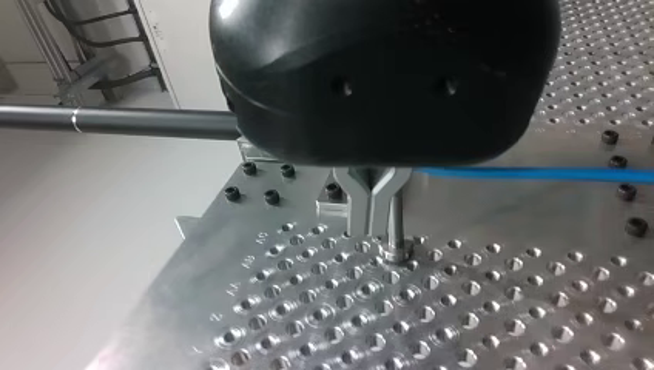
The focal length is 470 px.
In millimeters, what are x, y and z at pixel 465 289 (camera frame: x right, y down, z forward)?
(68, 48, 238)

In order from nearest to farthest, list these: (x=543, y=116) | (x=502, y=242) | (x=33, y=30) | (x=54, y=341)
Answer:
(x=502, y=242) < (x=543, y=116) < (x=54, y=341) < (x=33, y=30)

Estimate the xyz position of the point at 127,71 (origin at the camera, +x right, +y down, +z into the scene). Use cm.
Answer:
(-89.0, -54.1, 205.9)

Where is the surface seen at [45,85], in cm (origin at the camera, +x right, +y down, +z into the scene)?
(-124.5, -47.9, 205.3)

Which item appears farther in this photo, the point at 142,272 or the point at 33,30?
the point at 33,30

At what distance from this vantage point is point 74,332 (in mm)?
1129

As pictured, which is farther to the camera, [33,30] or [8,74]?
[8,74]

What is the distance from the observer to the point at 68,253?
1347 mm

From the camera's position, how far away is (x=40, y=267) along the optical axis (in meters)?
1.319

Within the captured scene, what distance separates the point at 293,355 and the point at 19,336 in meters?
1.207

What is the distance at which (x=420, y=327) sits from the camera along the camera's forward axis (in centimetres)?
22.3

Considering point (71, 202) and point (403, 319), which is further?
point (71, 202)

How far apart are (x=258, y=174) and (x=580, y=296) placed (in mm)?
218

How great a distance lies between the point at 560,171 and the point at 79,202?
5.139 feet

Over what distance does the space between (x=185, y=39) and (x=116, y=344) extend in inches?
62.88

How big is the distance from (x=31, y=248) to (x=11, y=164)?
1.936 ft

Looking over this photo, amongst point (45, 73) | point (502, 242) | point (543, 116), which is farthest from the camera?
point (45, 73)

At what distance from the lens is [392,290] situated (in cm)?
24.2

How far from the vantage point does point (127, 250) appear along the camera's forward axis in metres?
1.325

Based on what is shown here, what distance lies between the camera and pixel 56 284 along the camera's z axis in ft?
4.141

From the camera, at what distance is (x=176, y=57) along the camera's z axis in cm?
171.6

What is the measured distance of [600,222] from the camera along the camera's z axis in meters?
0.261

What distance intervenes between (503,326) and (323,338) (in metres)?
0.084
